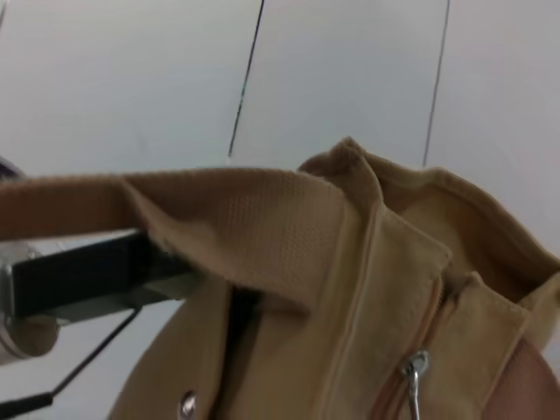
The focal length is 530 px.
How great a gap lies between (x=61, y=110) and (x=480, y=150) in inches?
22.35

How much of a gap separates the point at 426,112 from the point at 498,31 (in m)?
0.13

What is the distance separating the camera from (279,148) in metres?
0.83

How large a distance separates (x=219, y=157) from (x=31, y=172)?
0.30m

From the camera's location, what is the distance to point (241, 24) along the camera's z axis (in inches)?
36.62

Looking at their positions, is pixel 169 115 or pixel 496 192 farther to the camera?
pixel 169 115

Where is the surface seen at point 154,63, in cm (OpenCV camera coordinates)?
(-20.7, -23.3, 84.0)

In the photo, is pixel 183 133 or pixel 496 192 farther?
pixel 183 133

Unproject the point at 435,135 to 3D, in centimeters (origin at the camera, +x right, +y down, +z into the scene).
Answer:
(19.4, -9.9, 69.1)

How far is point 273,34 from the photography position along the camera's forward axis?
0.88m

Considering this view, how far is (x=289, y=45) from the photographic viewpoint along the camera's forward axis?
2.816 feet

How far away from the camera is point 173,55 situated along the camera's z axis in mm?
860

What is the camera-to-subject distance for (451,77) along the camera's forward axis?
695mm

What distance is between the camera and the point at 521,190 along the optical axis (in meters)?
0.62

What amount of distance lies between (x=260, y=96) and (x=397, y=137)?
0.864ft

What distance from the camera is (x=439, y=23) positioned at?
0.72 meters

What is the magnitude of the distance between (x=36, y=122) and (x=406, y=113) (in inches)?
19.84

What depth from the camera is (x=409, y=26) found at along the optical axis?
738mm

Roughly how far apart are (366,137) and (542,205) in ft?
0.81

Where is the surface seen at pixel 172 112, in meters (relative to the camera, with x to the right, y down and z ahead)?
(-0.183, -0.160, 0.861)
